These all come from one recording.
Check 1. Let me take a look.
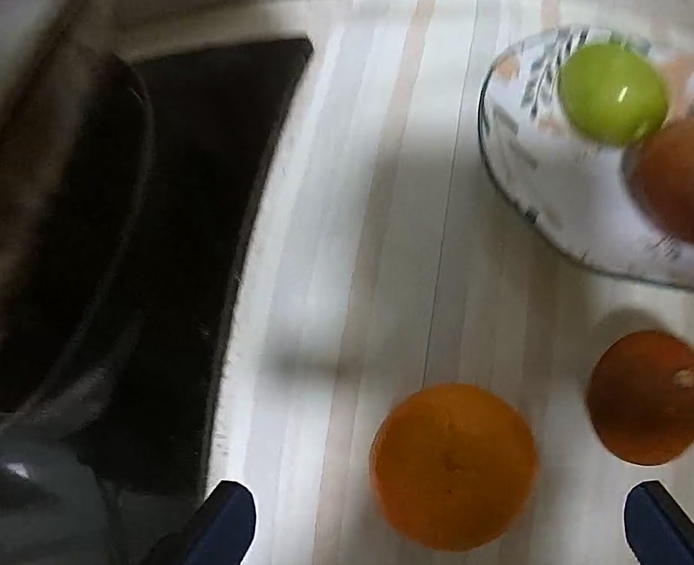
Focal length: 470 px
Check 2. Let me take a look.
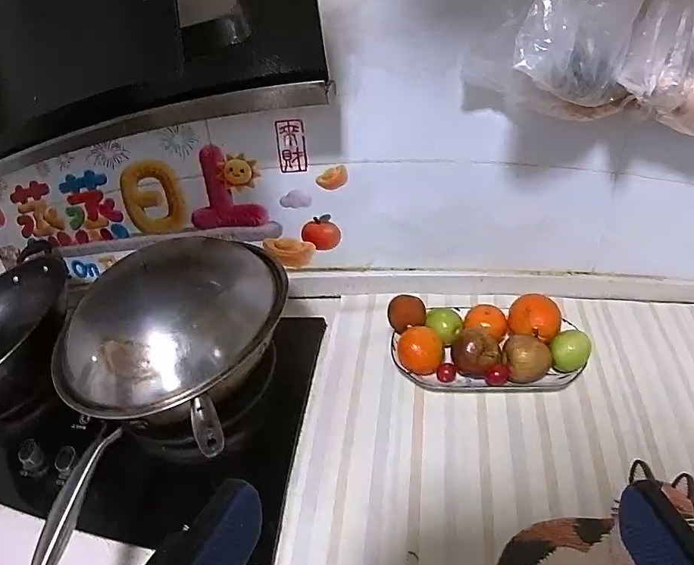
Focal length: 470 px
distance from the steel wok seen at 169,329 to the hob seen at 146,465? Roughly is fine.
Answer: My estimate is 21 centimetres.
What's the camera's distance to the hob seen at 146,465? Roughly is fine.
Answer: 55 centimetres, roughly.
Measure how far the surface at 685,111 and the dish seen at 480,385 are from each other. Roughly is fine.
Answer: That's roughly 46 centimetres.
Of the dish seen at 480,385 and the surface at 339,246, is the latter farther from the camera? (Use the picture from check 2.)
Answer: Yes.
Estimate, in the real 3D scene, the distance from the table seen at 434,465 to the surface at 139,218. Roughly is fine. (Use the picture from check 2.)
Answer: Best guess: 63 centimetres.
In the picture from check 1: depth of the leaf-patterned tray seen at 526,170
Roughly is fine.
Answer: Its depth is about 21 centimetres.
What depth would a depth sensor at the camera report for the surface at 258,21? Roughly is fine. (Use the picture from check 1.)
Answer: 30 centimetres or so.
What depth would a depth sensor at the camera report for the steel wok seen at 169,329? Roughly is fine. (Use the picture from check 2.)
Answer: Looks like 49 centimetres.
